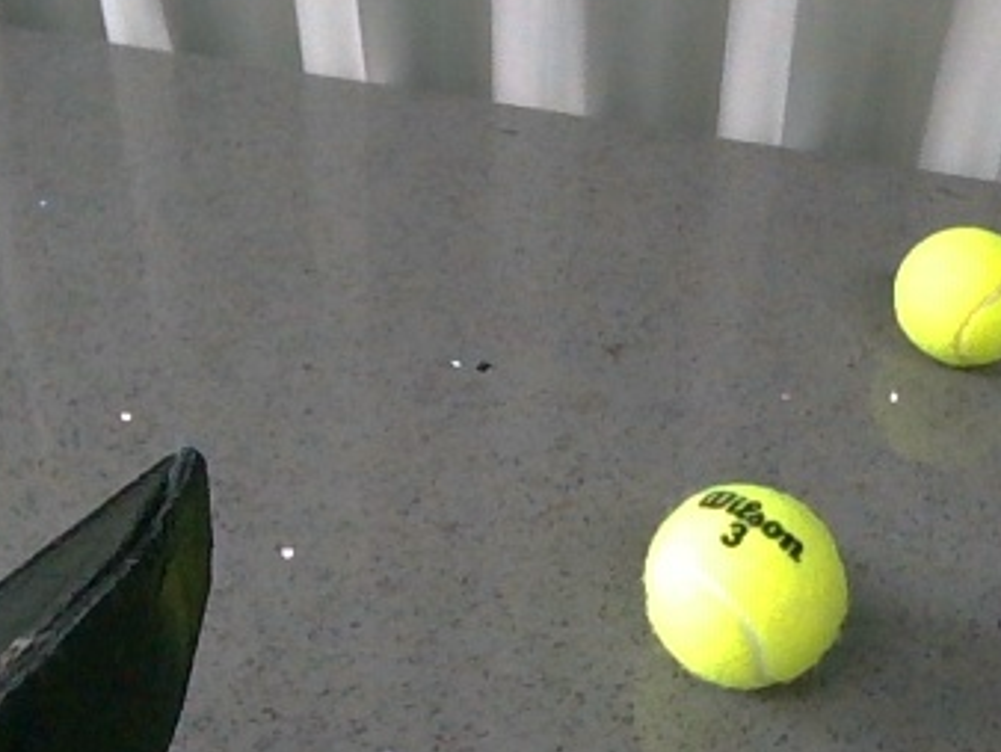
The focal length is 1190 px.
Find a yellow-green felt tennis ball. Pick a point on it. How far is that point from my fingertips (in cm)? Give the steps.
Where the fingertips would meet: at (680, 502), depth: about 10.2 cm
Yellow-green felt tennis ball: at (744, 578), depth: about 37.6 cm
Ahead = object depth - fingertip depth = 37.6 - 10.2 = 27.4 cm
Right of the fingertips: about 4.5 cm
Down from the fingertips: about 8.2 cm
Distance = sqrt(ahead^2 + right^2 + down^2) = sqrt(27.4^2 + 4.5^2 + 8.2^2) = 29.0 cm
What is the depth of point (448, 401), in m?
0.524
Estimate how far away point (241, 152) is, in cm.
72.3
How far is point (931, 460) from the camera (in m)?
0.506
